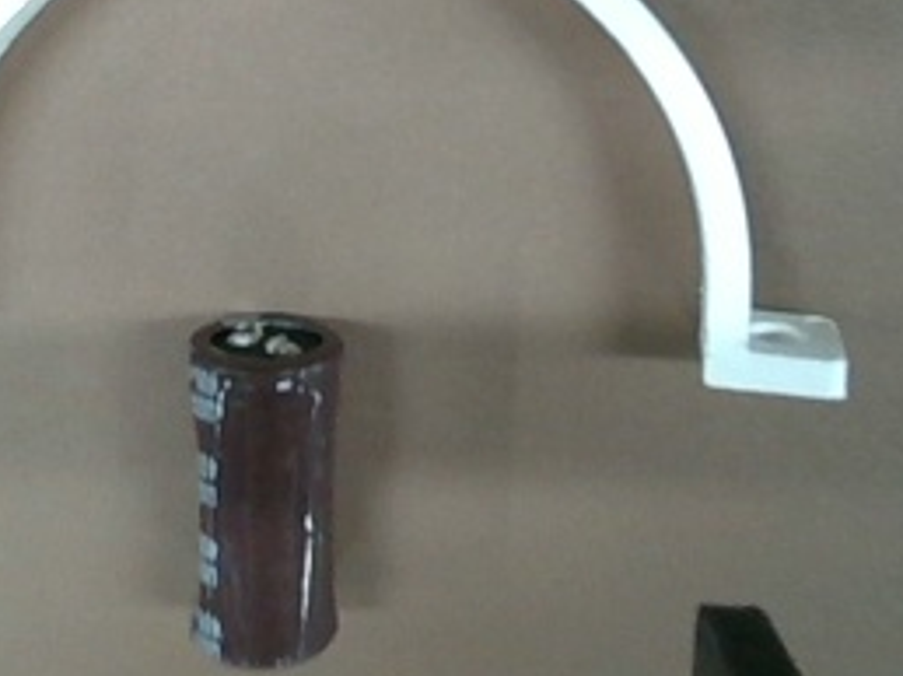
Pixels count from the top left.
Question: Along whichever side is longest, how long is the dark electrolytic capacitor? Roughly is fine.
Answer: 7 cm.

Question: Would the dark electrolytic capacitor make it through a 4 cm-wide passage?
Answer: Yes.

Question: Give the depth of the dark electrolytic capacitor relative to the camera. Roughly is fine.
Answer: 25 cm.

